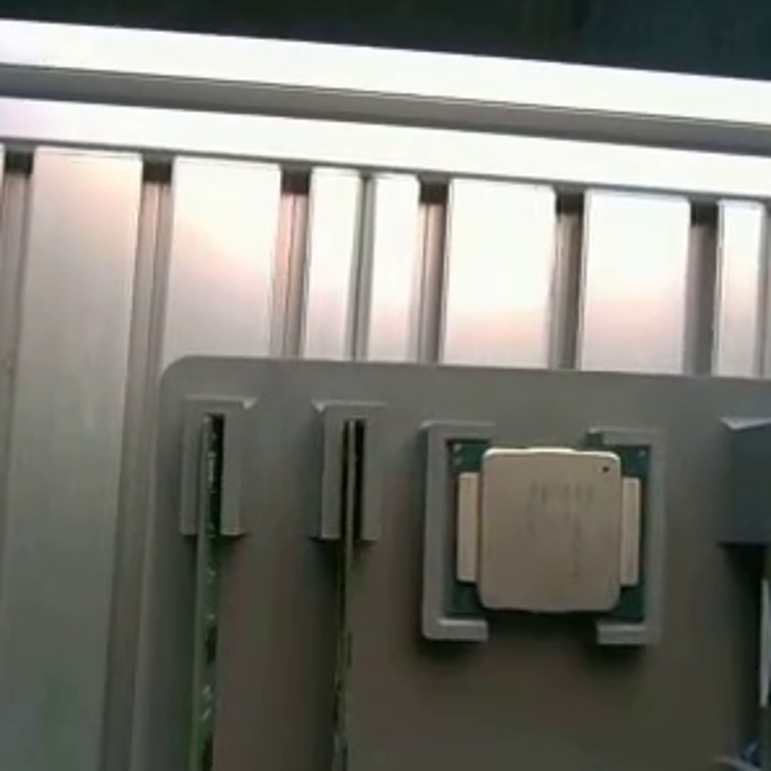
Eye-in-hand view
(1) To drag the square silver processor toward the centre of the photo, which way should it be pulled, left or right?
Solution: Left.
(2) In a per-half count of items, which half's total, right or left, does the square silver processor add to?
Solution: Right.
